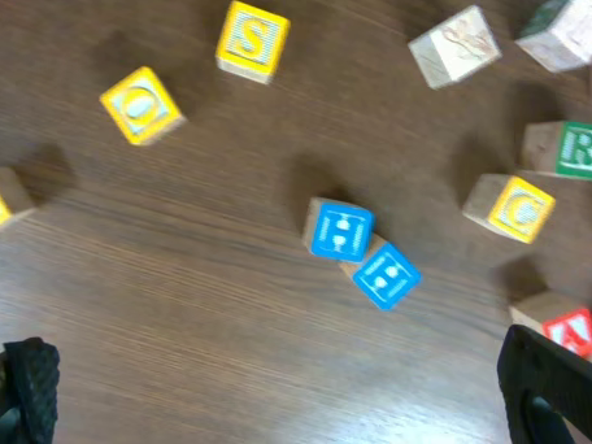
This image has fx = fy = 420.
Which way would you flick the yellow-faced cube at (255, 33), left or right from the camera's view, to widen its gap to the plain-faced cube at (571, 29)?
Left.
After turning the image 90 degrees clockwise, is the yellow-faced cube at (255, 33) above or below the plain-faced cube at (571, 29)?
Above.
